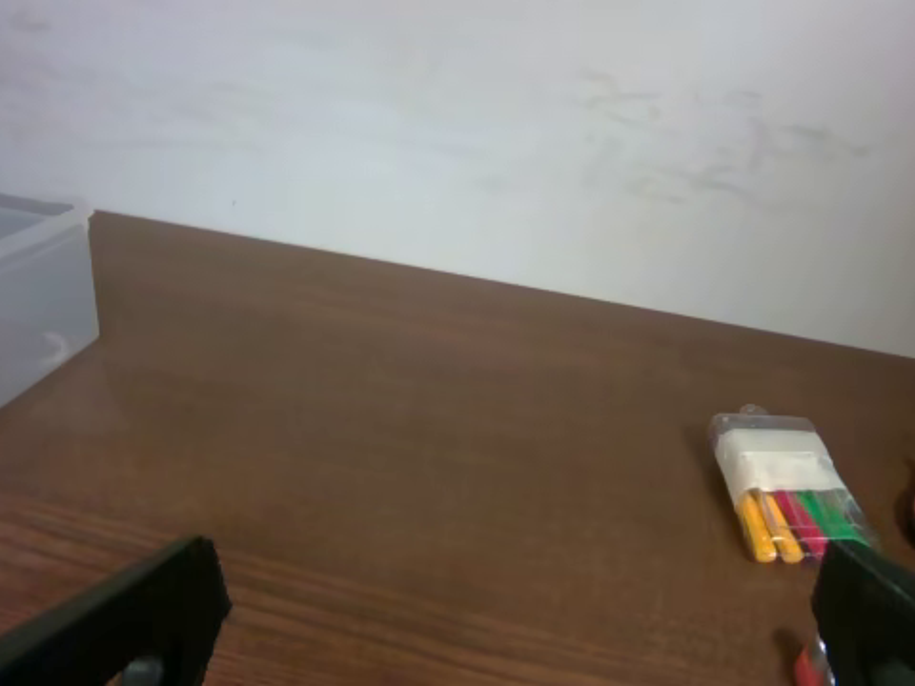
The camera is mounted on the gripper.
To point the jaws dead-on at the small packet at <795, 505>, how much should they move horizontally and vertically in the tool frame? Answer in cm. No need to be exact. Move 16 cm to the right and 16 cm down.
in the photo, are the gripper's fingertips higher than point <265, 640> Yes.
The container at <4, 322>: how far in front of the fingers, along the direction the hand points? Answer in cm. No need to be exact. 24 cm from the fingertips.
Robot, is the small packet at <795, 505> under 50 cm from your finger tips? yes
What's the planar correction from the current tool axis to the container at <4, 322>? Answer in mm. In the tool frame, pointing the fingers straight at the container at <4, 322> calls for a shift of 287 mm to the left and 62 mm down.
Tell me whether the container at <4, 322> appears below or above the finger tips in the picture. The container at <4, 322> appears above the finger tips in the picture.
